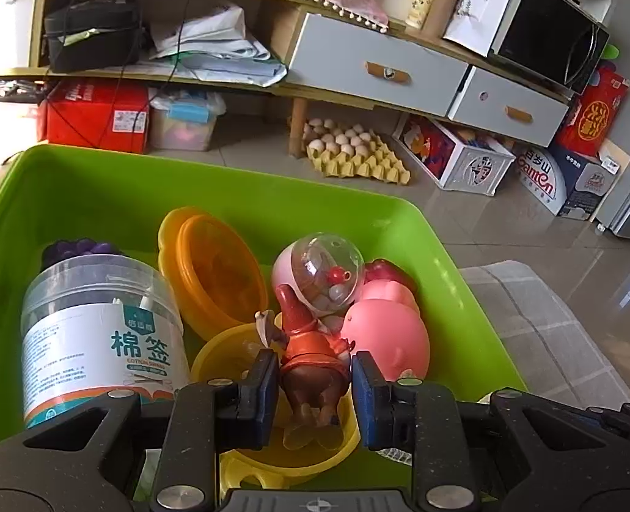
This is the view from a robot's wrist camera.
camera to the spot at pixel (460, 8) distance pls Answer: 1114 millimeters.
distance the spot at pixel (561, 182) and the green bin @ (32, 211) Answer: 1655 millimeters.
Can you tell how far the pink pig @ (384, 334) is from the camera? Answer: 217 millimeters.
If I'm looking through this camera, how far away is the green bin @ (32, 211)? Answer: 222 millimeters.
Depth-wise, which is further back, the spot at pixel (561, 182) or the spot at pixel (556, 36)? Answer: The spot at pixel (561, 182).
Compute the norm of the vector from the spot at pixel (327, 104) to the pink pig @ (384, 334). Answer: 1164 millimeters.
